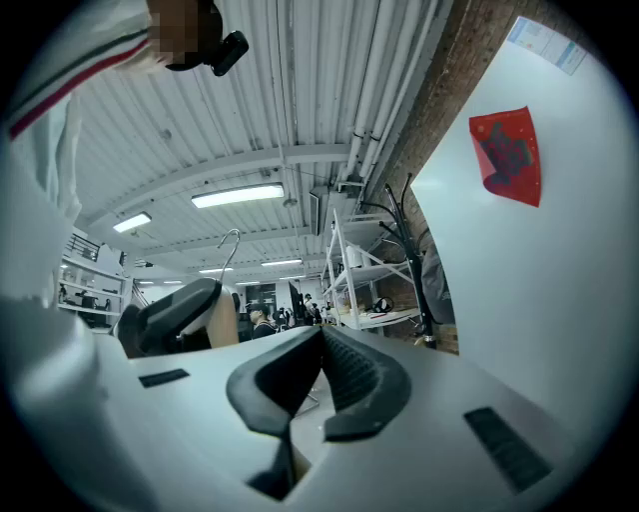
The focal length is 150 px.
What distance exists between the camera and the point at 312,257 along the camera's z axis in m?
4.127

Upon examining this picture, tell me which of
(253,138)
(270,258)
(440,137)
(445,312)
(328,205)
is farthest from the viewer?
(270,258)

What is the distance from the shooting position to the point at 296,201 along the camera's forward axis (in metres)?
1.972

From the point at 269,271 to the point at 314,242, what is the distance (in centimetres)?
158.7

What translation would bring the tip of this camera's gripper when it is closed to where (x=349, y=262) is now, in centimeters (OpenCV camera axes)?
(28.4, 3.1, 134.8)

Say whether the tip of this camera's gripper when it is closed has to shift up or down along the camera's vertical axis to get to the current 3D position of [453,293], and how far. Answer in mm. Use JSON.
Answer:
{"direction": "down", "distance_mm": 48}

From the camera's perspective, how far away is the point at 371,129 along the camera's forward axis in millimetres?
1141

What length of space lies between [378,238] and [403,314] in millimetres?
980

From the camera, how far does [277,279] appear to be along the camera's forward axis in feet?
14.215

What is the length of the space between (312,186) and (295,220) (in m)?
1.000

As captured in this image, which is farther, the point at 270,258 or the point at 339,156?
the point at 270,258

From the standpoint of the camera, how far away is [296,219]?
315.6 centimetres

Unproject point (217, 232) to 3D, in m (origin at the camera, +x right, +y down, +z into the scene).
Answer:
(-2.424, -0.497, 3.071)

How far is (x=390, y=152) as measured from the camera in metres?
1.363

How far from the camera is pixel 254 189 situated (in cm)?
160.7

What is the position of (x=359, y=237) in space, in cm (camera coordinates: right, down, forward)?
(44.5, -19.1, 171.3)

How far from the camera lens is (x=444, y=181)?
284 mm

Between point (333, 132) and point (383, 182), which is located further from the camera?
point (383, 182)

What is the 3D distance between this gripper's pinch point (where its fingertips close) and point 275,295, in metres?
4.691

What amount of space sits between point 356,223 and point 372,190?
91.1cm

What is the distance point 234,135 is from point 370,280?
2556 mm

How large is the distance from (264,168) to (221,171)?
553 mm

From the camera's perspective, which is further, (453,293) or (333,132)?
(333,132)

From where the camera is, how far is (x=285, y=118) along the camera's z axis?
1.206 m

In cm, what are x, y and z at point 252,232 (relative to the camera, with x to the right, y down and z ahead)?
(-163.4, -50.4, 333.5)

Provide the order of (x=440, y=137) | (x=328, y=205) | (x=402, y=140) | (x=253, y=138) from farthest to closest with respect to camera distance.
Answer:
(x=328, y=205) → (x=253, y=138) → (x=402, y=140) → (x=440, y=137)

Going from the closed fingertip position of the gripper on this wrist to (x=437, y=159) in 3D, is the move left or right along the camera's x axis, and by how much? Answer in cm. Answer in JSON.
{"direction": "right", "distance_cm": 29.8}
